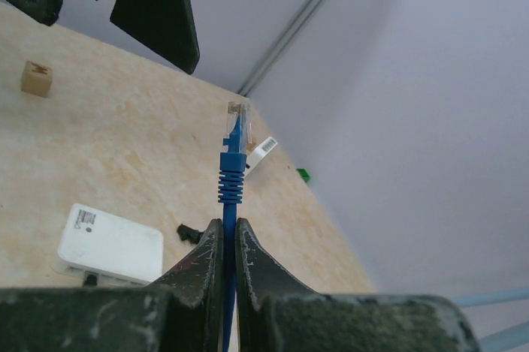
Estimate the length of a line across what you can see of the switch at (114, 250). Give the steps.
Real size ≈ 10.2 cm
Edges: (60, 235), (162, 263)
Size in pixels = √((162 − 60)² + (263 − 235)²) = 106 px
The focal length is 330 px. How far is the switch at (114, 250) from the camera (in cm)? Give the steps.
Depth = focal length × real size / size in pixels = 330 × 10.2 / 106 = 31.8 cm
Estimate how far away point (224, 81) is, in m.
0.941
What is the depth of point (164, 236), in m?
0.408
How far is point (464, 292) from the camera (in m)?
0.600
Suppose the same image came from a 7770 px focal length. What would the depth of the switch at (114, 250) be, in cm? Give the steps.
Depth = focal length × real size / size in pixels = 7770 × 10.2 / 106 = 747.7 cm
